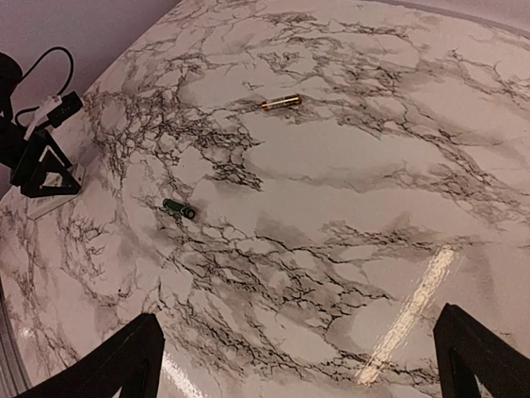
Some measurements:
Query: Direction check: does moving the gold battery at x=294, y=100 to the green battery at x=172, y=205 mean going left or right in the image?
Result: left
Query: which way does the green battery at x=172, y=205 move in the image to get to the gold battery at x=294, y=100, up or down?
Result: up
